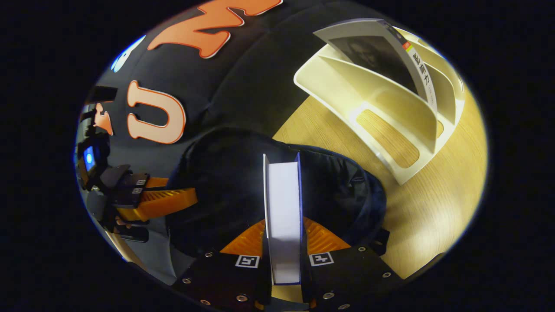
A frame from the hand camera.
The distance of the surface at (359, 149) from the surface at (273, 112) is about 30.9cm.
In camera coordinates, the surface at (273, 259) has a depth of 9.8cm.
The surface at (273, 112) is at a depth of 45.2cm.
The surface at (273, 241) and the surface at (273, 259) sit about 2.3cm from each other.
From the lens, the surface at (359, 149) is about 28.1cm away.
